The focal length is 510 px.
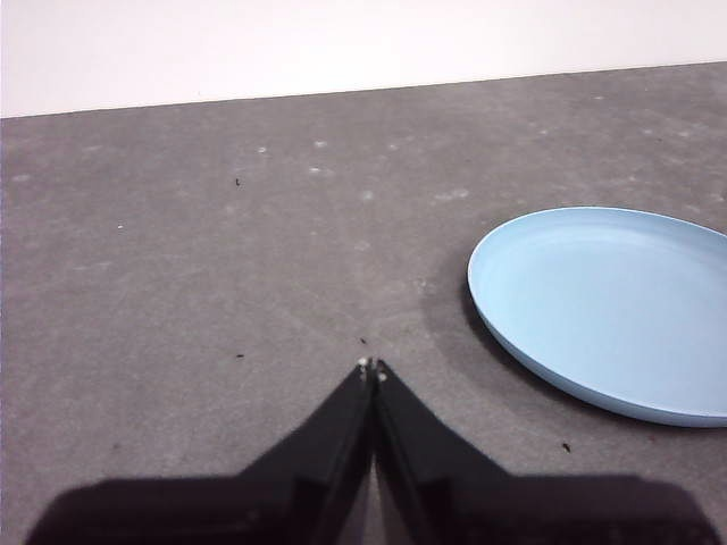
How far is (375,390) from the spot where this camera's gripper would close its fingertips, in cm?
2.2

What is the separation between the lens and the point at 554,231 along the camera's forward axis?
1.286ft

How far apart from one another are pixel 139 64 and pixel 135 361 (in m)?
0.531

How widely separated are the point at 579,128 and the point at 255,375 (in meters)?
0.510

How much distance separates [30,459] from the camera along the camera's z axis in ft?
0.815

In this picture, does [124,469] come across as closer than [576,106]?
Yes

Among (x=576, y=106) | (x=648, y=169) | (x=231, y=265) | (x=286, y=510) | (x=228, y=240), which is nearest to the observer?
(x=286, y=510)

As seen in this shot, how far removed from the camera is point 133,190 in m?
0.492

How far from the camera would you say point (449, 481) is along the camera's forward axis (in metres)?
0.057

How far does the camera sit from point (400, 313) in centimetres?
33.7

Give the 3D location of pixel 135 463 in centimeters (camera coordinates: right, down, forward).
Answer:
(-11.2, 9.0, 24.6)

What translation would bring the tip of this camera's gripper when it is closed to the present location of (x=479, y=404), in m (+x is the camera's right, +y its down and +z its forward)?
(0.057, 0.043, 0.141)

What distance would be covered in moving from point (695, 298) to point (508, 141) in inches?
12.11

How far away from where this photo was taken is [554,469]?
24.2cm

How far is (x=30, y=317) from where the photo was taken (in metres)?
0.336

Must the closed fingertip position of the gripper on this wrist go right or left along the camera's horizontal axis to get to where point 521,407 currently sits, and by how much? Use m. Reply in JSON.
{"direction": "right", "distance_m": 0.079}

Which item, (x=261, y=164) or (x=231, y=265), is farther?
(x=261, y=164)

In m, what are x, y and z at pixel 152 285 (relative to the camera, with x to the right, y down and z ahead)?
(-0.154, 0.008, 0.364)

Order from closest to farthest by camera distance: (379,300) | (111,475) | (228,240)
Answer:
(111,475)
(379,300)
(228,240)

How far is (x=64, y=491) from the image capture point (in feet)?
0.769

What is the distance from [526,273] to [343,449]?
0.301 metres

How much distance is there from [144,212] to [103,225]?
34 mm

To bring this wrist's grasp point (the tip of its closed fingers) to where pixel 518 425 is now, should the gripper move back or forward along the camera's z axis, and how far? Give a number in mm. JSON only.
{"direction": "forward", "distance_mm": 130}

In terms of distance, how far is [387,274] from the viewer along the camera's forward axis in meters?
0.374

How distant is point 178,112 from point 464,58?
420mm

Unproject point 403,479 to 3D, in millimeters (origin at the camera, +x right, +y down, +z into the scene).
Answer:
(5, 33, 82)

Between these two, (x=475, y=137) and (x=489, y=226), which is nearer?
(x=489, y=226)
